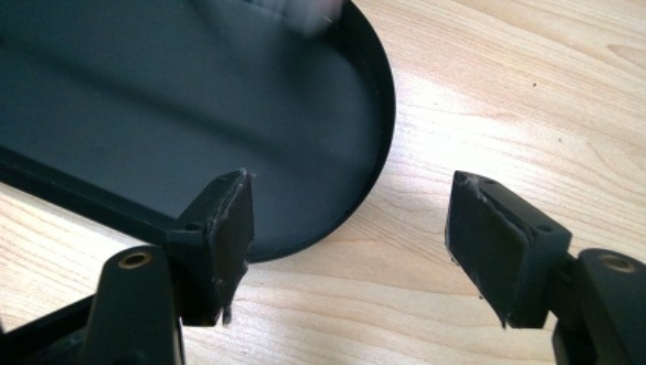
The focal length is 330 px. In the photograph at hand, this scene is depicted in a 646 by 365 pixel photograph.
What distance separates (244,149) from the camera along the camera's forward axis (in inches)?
7.35

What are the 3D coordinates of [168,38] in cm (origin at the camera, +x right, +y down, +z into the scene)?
(-9.1, -8.4, 19.3)

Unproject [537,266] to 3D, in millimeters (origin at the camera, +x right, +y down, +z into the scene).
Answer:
(45, 18, 69)

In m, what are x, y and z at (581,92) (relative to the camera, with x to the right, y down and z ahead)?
(0.153, -0.053, 0.194)

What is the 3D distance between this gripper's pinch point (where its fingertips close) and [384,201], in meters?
0.078

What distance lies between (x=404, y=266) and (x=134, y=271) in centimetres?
14.6

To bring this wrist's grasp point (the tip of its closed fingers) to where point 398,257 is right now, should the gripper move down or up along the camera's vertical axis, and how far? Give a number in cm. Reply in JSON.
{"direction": "down", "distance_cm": 3.5}

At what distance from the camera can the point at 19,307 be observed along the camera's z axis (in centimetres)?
17.8

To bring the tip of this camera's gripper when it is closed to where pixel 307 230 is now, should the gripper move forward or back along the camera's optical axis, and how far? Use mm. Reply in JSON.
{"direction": "forward", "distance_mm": 71}

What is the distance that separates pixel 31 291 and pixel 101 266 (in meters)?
0.039

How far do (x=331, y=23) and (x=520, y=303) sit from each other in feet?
0.575

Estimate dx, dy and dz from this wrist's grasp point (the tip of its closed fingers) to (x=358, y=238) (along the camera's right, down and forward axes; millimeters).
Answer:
(11, 24, 71)

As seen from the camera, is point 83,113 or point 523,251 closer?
point 523,251

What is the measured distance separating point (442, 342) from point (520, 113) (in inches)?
5.42

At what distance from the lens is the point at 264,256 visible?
17.6cm

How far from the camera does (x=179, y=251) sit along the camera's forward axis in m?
0.068

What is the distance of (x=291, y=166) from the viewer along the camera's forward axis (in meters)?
0.186

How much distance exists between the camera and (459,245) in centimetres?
9.6

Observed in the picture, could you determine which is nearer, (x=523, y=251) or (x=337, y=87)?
(x=523, y=251)

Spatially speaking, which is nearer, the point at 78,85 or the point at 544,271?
the point at 544,271

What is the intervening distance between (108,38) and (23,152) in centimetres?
8.1

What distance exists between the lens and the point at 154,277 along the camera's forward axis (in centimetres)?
6.2

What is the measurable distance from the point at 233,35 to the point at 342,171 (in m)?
0.102

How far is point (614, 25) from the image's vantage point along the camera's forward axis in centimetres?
20.0

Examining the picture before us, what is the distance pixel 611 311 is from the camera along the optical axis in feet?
0.170
